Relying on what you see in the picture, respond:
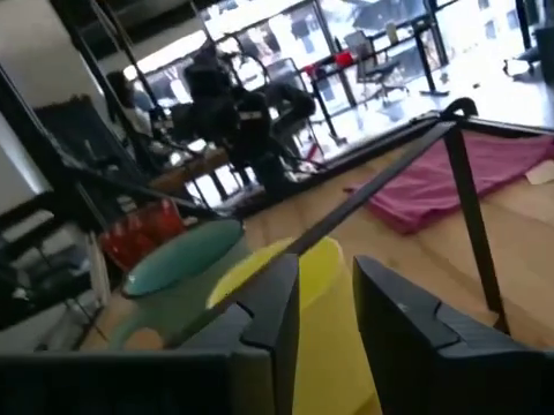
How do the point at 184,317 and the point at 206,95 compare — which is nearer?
the point at 184,317

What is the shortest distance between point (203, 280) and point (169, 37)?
4.237 m

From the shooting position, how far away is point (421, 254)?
1.335 feet

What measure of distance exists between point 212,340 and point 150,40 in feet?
14.436

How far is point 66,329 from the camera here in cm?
63.0

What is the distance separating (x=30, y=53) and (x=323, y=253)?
429.2 cm

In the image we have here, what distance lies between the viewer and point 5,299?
769 mm

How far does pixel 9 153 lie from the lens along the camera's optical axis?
126.69 inches

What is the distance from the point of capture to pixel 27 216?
0.814 m

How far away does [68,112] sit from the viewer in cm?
338.0

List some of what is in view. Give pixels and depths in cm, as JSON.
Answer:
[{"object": "yellow mug", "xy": [319, 310], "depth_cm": 18.7}]

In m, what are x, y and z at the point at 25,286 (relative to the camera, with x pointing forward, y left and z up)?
(0.791, 0.513, -0.162)

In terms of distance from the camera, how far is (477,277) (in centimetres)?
33.8

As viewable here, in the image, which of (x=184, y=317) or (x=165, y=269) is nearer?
(x=184, y=317)

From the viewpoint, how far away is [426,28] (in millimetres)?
3600

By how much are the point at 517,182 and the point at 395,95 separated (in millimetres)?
3552

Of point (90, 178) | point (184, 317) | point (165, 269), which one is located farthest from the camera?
point (90, 178)

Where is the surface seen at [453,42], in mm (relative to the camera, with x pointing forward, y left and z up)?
(3624, -1764, 1659)
